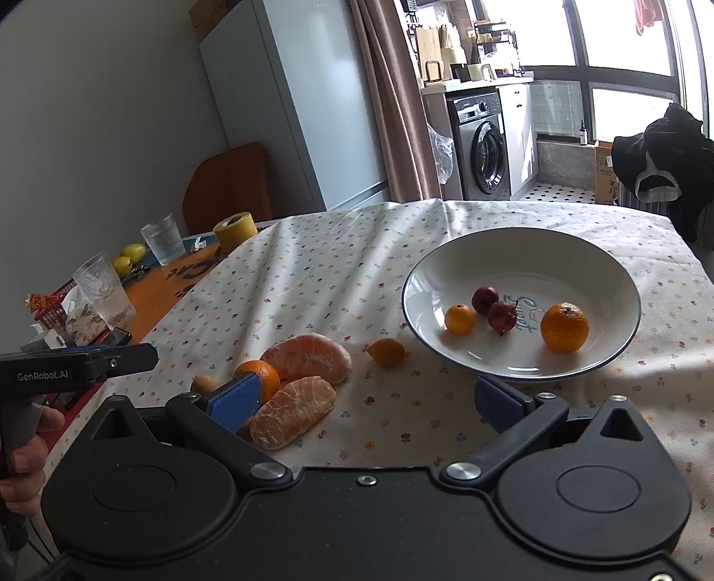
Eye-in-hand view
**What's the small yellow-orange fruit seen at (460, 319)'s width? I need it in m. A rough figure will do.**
I'd estimate 0.03 m.

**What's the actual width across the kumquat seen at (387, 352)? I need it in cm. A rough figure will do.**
I'd say 3 cm.

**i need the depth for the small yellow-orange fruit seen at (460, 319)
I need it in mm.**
The small yellow-orange fruit seen at (460, 319) sits about 264 mm away.

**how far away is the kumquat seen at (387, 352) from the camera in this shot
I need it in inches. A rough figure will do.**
Its depth is about 10 in.

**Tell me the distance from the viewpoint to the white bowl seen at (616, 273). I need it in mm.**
That's 235 mm.

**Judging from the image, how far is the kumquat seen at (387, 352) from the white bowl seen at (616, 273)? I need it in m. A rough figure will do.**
About 0.22 m, straight-line.

